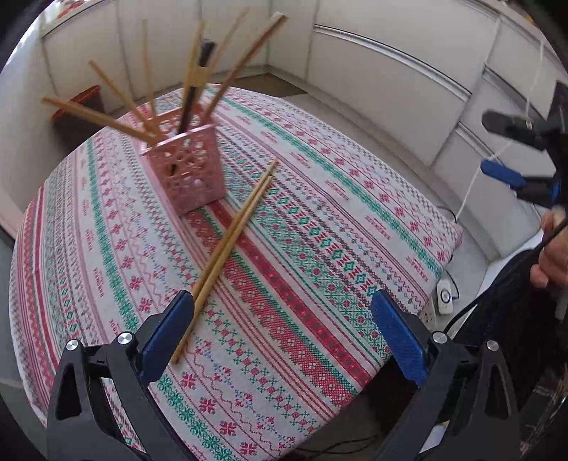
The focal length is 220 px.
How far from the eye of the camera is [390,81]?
574 millimetres

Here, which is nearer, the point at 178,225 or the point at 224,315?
the point at 224,315

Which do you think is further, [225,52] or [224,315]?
[225,52]

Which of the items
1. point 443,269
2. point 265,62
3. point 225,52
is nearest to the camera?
point 443,269

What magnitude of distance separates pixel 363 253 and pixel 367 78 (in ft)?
2.548

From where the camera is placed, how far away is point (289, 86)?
1.045 m

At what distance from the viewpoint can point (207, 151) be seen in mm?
192

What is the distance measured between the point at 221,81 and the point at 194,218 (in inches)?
48.16

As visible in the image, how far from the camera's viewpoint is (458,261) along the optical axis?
54.4 centimetres

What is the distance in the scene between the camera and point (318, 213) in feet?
0.845

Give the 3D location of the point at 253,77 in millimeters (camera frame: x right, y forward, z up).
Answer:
(-189, 1097, 958)

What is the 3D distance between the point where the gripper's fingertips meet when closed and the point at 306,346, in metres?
0.086

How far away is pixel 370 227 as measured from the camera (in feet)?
0.827

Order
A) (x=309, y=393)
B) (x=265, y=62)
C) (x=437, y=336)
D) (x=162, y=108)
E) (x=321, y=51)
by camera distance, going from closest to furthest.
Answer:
(x=437, y=336) → (x=309, y=393) → (x=162, y=108) → (x=321, y=51) → (x=265, y=62)

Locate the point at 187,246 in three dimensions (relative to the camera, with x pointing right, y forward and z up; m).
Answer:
(-0.104, 0.221, -0.016)

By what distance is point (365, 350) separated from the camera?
0.178 meters

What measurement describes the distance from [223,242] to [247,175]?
0.106 metres

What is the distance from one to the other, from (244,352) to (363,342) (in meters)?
0.112

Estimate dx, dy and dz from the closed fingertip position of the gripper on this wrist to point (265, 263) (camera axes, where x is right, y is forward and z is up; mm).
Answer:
(-19, 88, 3)

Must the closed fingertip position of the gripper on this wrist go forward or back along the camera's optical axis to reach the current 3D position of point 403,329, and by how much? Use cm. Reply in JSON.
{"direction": "back", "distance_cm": 5.6}

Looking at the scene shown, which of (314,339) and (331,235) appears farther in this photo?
(331,235)

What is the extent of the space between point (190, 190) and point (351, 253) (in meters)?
0.188

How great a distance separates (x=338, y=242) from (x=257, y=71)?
1.361 meters

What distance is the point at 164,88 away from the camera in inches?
33.90

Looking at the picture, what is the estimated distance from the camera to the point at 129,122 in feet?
1.119

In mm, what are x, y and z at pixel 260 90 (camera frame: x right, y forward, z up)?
(-126, 998, 765)

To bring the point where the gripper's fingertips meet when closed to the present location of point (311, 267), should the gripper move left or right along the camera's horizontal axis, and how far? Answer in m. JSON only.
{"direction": "right", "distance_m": 0.028}
